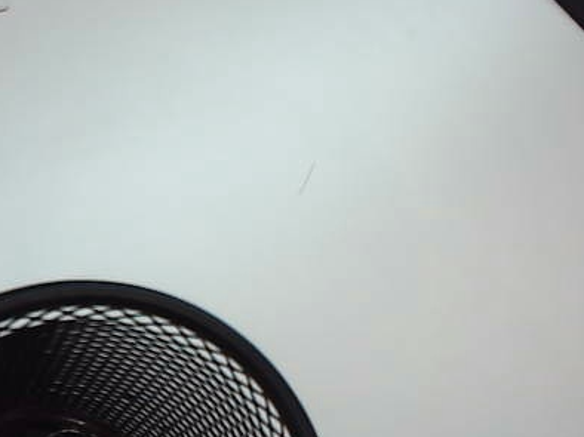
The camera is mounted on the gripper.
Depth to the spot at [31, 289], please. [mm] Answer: Roughly 122 millimetres from the viewpoint.
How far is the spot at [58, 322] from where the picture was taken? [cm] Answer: Depth: 13.0 centimetres.
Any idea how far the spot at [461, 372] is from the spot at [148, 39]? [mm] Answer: About 203 millimetres.
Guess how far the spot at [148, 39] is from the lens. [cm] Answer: The camera is 30.5 centimetres from the spot at [148, 39].
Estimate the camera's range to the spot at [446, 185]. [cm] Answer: Depth: 35.5 centimetres.
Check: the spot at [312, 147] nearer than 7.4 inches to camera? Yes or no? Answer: no
